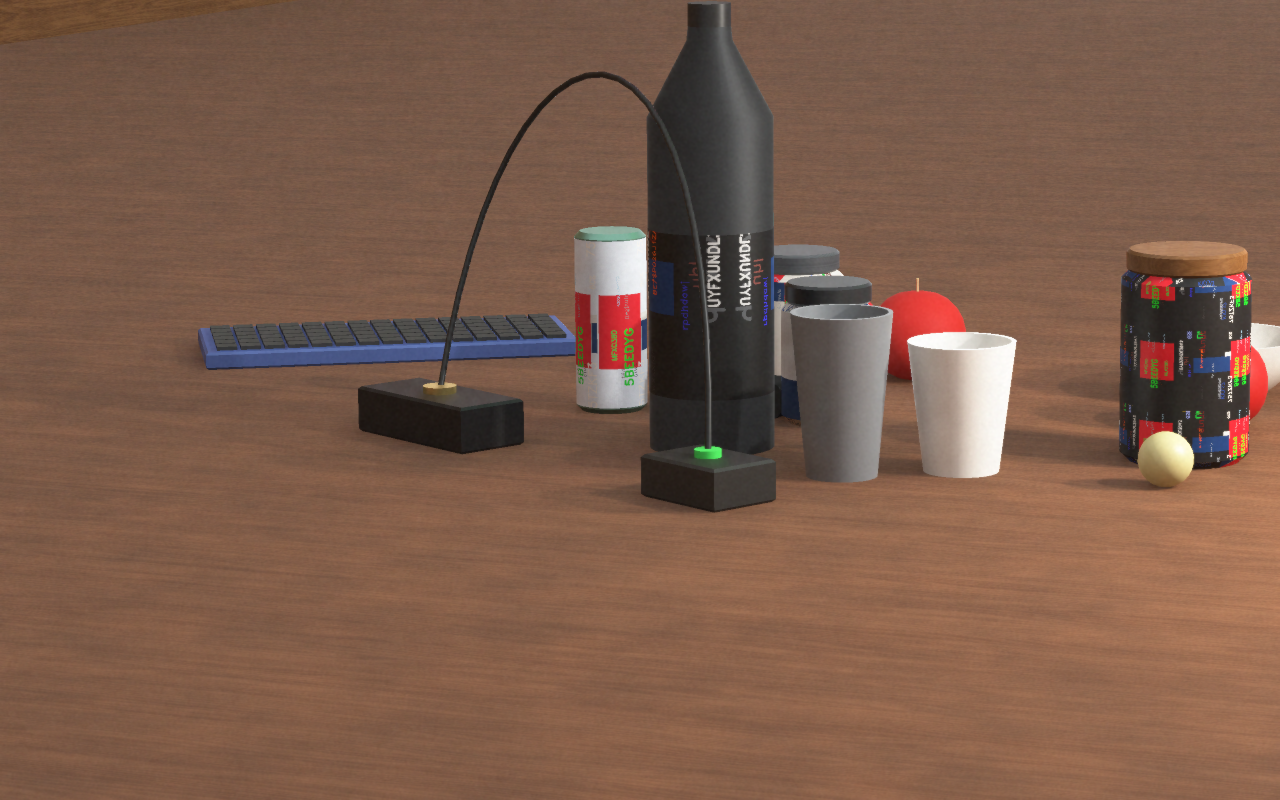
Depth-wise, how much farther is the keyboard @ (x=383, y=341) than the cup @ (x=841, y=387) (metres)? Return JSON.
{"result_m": 0.51}
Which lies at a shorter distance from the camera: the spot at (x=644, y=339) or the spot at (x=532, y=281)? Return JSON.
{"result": "spot at (x=644, y=339)"}
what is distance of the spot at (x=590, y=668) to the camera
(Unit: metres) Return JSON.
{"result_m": 1.94}
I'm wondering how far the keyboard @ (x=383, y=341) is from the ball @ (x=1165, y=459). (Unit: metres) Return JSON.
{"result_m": 0.77}
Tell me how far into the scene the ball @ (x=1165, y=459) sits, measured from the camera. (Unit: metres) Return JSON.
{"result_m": 2.37}
